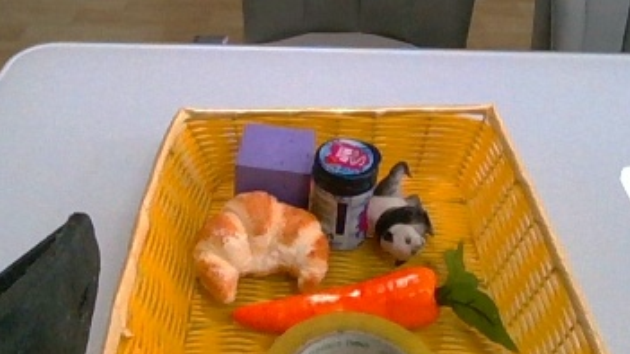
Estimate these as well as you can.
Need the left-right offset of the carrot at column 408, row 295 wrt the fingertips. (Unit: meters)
0.054 m to the right
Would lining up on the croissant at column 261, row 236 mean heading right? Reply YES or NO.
NO
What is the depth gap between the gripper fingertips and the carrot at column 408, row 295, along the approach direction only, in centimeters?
26.4 cm
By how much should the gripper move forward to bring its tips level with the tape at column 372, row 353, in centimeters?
21.9 cm
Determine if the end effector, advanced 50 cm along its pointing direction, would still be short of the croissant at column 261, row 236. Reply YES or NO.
NO
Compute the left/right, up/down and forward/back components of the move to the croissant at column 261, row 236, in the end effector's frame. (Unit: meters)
0.045 m to the left / 0.271 m down / 0.312 m forward
